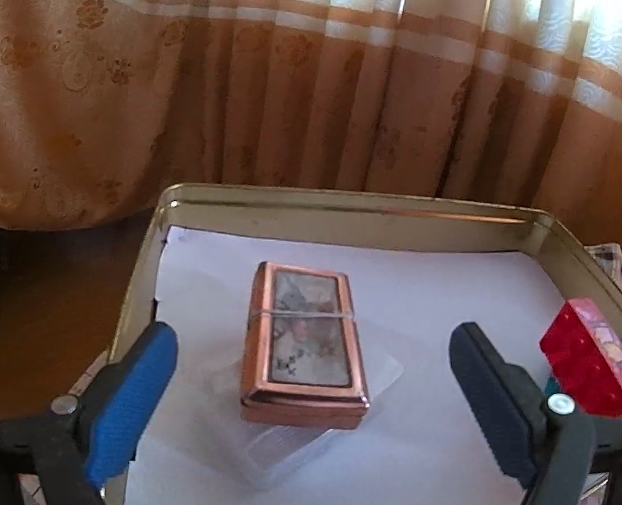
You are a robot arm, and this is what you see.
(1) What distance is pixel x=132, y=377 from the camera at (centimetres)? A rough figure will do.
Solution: Maybe 8 cm.
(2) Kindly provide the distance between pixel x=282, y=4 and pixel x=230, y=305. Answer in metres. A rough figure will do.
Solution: They're about 0.75 m apart.
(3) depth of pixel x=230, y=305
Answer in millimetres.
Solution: 193 mm from the camera.
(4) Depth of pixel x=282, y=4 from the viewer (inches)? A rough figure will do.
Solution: Roughly 27 in.
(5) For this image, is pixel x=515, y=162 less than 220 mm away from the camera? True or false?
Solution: false
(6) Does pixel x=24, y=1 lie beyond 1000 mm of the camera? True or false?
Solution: false
